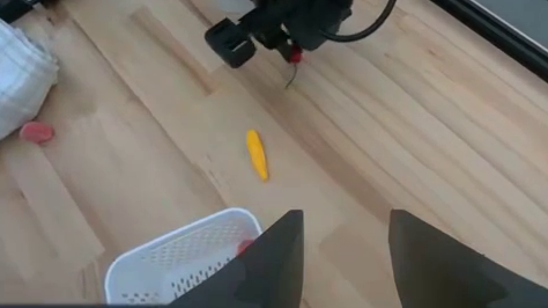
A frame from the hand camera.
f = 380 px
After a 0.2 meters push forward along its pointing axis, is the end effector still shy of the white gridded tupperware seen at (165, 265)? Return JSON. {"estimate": true}
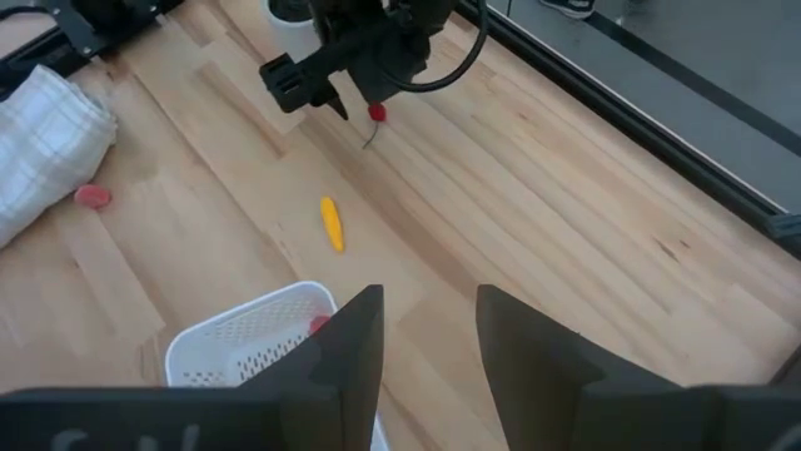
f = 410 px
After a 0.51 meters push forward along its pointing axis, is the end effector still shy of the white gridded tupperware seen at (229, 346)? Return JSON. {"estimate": false}
